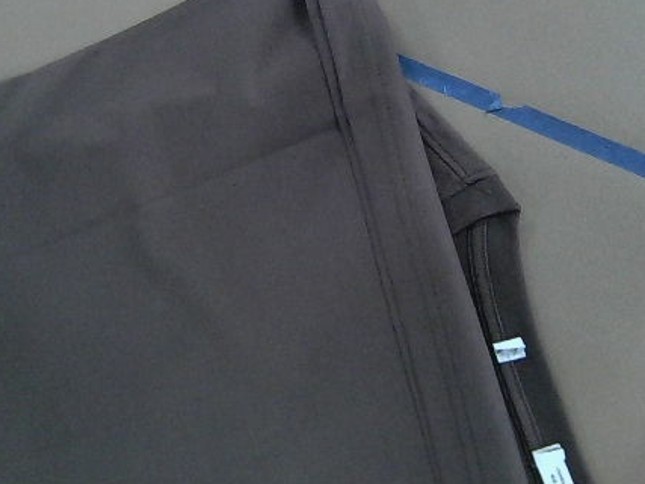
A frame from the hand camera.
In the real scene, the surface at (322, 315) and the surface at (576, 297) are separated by 0.117 m, point to point.
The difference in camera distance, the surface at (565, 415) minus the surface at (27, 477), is -0.067 m.
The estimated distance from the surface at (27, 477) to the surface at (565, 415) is 0.279 m.
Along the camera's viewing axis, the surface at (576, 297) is 0.318 m out.
